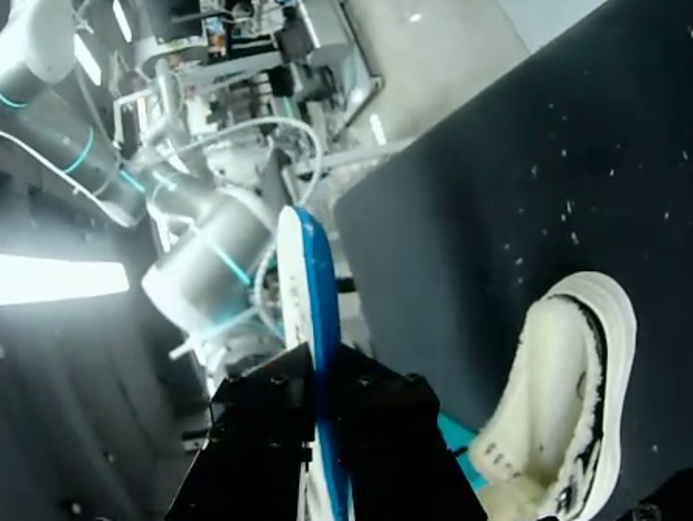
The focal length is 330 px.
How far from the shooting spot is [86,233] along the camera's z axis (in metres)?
2.793

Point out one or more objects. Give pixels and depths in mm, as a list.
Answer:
- insole (318,346): 103 mm
- shoe (566,408): 163 mm

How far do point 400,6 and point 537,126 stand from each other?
4.752 ft

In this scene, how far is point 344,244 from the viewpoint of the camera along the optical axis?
2.312ft

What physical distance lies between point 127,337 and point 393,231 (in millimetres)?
4151

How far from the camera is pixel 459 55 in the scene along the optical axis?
3.303ft

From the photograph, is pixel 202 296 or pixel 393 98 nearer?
pixel 202 296

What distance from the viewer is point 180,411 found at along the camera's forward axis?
4.150 metres

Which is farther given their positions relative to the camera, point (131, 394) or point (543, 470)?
point (131, 394)

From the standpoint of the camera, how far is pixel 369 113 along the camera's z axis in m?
1.831

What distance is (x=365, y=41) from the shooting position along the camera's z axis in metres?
1.545

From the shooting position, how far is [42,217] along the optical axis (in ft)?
6.484

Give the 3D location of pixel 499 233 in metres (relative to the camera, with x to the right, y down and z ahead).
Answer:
(0.133, -0.021, 0.262)

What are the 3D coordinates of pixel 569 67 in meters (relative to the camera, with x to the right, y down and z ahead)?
(0.141, -0.113, 0.140)

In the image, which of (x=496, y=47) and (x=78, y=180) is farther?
(x=496, y=47)

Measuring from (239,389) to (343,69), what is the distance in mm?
2065

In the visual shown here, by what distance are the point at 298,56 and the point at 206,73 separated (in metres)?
0.584

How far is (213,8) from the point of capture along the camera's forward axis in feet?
4.819
